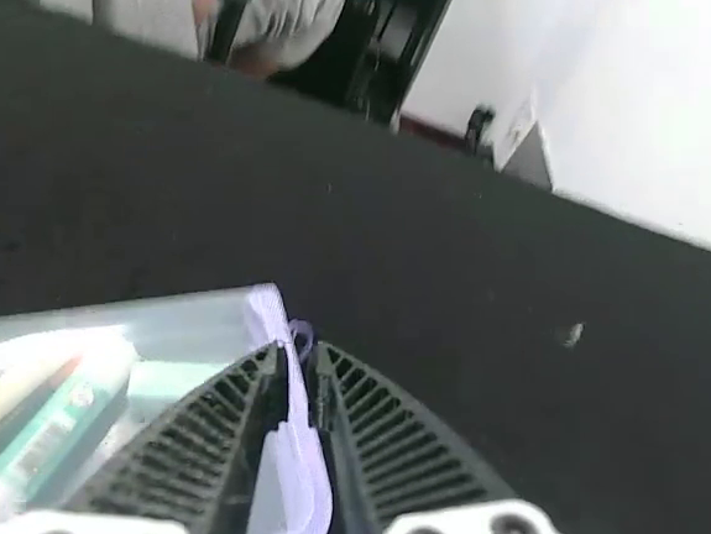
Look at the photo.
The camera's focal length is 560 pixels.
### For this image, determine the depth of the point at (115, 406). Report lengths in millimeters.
Roughly 255 millimeters from the viewpoint.

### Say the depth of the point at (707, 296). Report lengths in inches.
Approximately 16.7 inches.

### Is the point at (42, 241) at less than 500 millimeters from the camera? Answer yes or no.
Yes

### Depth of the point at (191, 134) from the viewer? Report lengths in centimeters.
It's about 37.0 centimeters away.

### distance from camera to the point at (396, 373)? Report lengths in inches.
The camera is 11.9 inches from the point at (396, 373).

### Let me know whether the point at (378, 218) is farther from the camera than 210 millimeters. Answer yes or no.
Yes

